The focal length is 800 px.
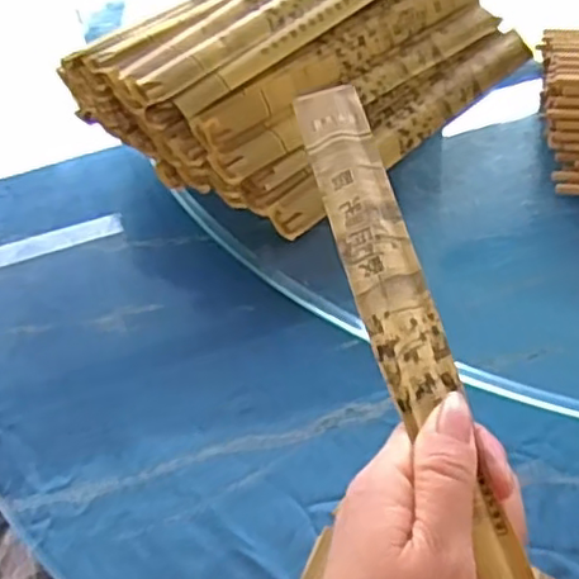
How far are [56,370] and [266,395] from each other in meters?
0.136

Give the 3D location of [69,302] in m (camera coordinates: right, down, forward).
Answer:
(-0.148, 0.009, 0.554)

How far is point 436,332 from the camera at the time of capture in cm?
28.9

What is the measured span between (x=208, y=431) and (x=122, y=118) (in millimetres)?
230

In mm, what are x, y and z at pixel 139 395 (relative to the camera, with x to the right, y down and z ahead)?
(-91, 65, 497)

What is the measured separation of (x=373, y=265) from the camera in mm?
302

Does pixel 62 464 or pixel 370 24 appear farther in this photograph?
pixel 370 24

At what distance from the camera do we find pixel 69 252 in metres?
0.588

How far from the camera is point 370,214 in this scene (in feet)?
1.030

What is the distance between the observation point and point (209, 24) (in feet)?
1.806

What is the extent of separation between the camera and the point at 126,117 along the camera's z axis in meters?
0.564

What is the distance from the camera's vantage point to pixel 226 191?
53.2 cm

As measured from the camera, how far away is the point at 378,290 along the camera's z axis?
29.7 cm

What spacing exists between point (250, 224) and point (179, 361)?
9.9cm

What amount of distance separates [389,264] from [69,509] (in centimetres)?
25.4

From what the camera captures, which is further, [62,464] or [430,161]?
[430,161]

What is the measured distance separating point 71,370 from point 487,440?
1.061ft

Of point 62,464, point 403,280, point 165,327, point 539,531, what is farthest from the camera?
point 165,327

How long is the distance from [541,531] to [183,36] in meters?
0.383

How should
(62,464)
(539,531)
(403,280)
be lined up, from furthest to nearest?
1. (62,464)
2. (539,531)
3. (403,280)

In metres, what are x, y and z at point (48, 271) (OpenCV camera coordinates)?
(-0.168, -0.012, 0.576)

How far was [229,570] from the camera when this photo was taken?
0.416m
